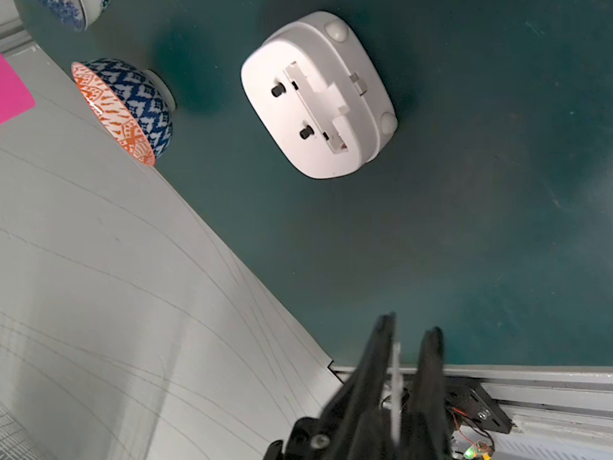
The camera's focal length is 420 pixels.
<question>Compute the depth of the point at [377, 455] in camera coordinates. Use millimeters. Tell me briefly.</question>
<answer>The point at [377, 455] sits 80 mm from the camera.</answer>
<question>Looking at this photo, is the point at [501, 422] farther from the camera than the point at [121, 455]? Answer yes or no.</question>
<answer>no</answer>
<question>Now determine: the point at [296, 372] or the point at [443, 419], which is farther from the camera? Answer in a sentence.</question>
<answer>Measured from the camera, the farther of the point at [296, 372] and the point at [443, 419] is the point at [296, 372].</answer>
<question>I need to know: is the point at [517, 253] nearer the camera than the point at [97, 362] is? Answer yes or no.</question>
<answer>yes</answer>
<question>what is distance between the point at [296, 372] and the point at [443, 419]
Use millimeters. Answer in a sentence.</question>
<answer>The real-world distance between the point at [296, 372] and the point at [443, 419] is approximately 674 mm.</answer>
